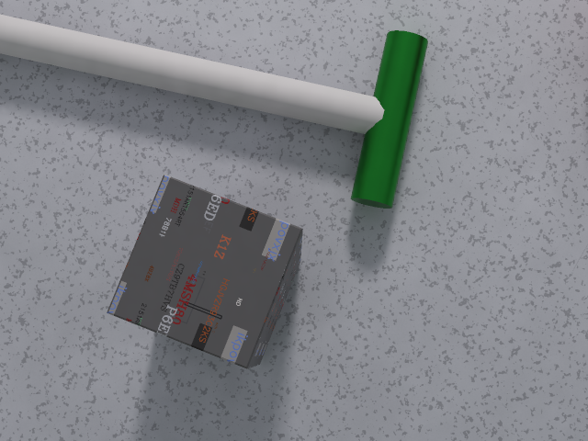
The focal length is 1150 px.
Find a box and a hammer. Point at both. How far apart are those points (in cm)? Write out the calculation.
Box: at (209, 273), depth: about 53.8 cm
Hammer: at (254, 89), depth: about 72.5 cm
Difference in the image plane: about 10.8 cm
Depth difference = 72.5 - 53.8 = 18.7 cm
Total distance = sqrt(difference in the image plane^2 + depth difference^2) = sqrt(10.8^2 + 18.7^2) = 21.6 cm
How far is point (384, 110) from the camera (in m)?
0.72
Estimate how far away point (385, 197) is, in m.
0.72
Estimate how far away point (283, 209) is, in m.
0.74
